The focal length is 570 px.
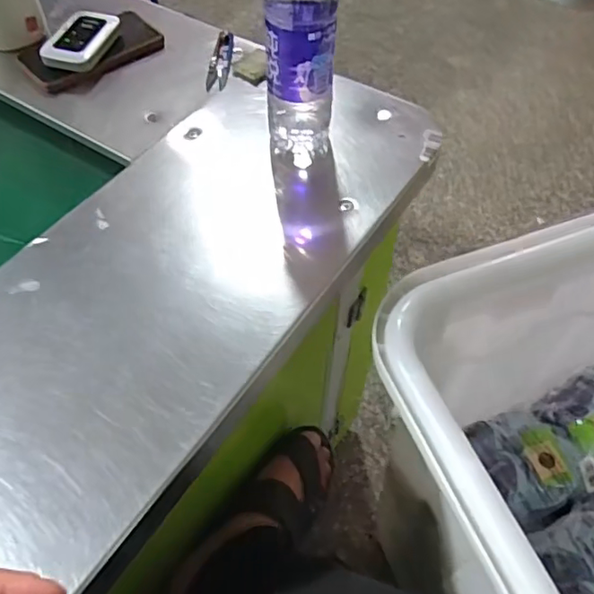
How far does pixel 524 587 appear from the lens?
404 mm

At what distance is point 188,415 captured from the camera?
403mm

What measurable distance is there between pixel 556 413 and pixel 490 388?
3.76 inches

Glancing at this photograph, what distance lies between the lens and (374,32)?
199.3 centimetres

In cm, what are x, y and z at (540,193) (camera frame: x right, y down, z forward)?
(66.0, -28.1, 154.6)

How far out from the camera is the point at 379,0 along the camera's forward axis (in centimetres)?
210.2

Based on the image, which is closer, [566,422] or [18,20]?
[18,20]

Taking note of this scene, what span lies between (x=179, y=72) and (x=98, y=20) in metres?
0.118

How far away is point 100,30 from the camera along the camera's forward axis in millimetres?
659

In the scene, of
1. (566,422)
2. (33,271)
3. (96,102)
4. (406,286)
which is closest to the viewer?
(33,271)

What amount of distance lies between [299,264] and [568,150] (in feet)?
4.748

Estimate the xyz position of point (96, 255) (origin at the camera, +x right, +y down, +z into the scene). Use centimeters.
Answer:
(-17.5, -3.6, 49.7)

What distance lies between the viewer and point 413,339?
525mm

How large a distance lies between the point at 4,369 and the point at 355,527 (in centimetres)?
79.9

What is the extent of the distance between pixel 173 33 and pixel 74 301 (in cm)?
39.5

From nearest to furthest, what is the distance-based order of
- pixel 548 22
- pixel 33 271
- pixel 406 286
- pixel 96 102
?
pixel 33 271 → pixel 406 286 → pixel 96 102 → pixel 548 22

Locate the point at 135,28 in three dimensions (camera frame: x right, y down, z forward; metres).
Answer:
(-0.195, -0.325, 0.690)

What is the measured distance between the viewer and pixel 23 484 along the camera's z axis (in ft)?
1.232

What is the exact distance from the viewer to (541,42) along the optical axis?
1945mm

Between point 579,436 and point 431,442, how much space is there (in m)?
0.440

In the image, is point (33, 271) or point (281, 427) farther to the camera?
point (281, 427)

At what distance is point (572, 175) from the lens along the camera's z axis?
157.8 centimetres

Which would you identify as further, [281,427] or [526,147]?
[526,147]
